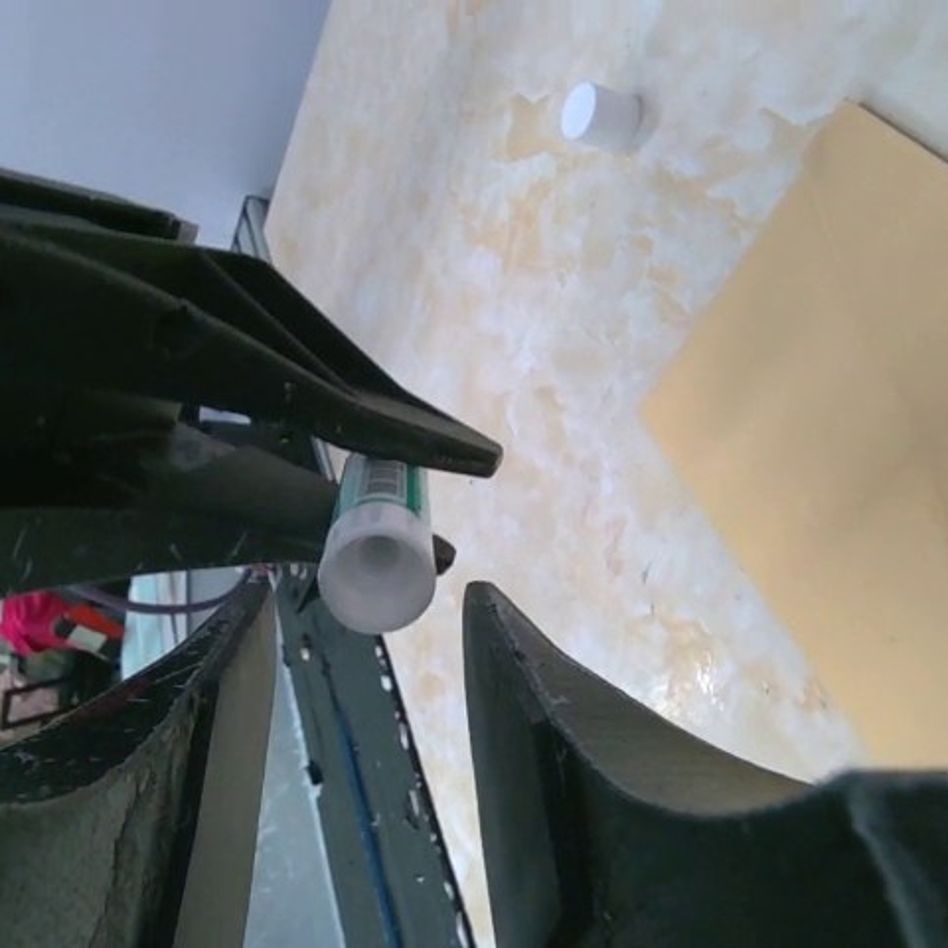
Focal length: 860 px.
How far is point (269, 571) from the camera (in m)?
0.612
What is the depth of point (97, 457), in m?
0.174
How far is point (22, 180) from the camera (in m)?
0.152
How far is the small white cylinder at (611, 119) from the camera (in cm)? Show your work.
True span: about 2.6 cm
Opposite edges: (566, 106), (638, 128)
Apparent span = sqrt((638 - 566)^2 + (128 - 106)^2) = 75 px
Depth = focal length * true span / apparent span = 860 * 2.6 / 75 = 29.8 cm
